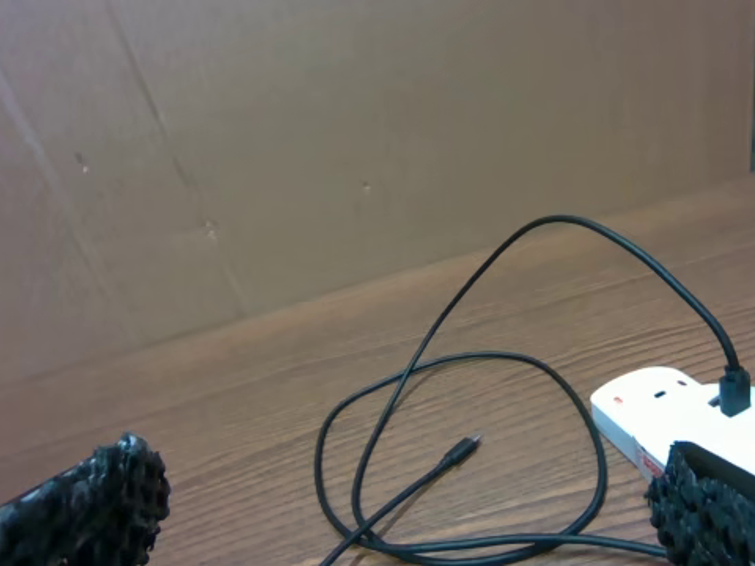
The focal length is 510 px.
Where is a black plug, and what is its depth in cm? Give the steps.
Pixel: (733, 384)
Opposite edges: (734, 370), (734, 415)
Span in pixels = 415 - 370 = 45 px
Actual span ≈ 2.4 cm
Distance from the camera = focal length * actual span / span in pixels = 510 * 2.4 / 45 = 27.2 cm
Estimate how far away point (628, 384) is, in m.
0.323
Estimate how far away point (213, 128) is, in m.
0.554
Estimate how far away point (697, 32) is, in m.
0.566
